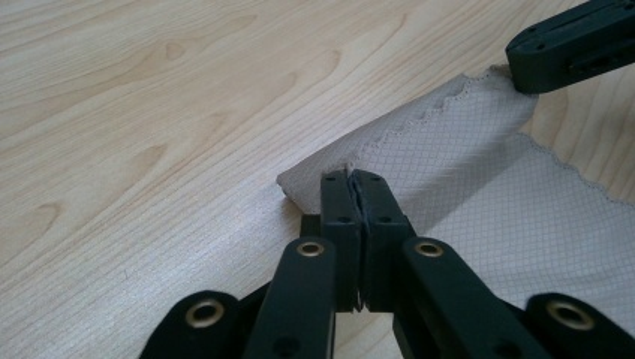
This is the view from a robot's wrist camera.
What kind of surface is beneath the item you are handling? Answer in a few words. A light wood-grain tabletop
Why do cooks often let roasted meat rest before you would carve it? Resting helps the meat hold on to its juices when it is cut.
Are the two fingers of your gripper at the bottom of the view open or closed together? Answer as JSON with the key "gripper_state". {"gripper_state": "closed"}
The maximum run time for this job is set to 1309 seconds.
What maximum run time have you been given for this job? The maximum run time for this job is 1309 seconds.
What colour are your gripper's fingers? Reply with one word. Black
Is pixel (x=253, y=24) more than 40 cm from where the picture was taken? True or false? False.
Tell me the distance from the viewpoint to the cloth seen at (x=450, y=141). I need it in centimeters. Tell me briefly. Approximately 13.3 cm.
